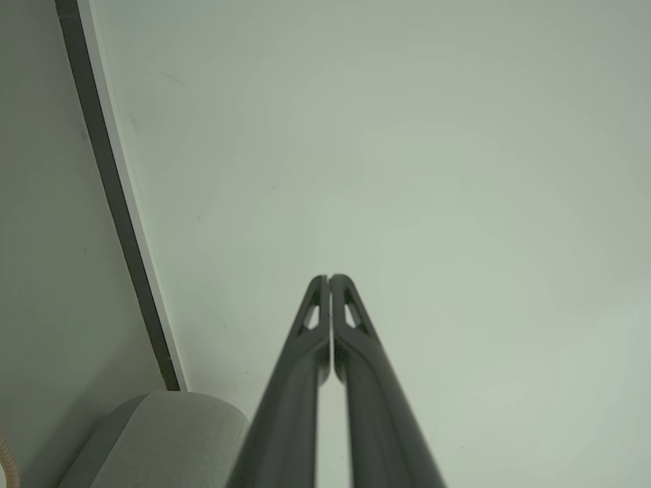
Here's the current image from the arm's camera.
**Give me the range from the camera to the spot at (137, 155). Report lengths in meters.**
0.691

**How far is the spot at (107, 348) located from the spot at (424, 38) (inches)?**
35.6

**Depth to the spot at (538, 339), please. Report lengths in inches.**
33.8

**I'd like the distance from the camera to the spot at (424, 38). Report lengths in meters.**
0.594

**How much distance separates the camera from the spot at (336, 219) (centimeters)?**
73.8

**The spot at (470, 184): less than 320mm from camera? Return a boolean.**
False

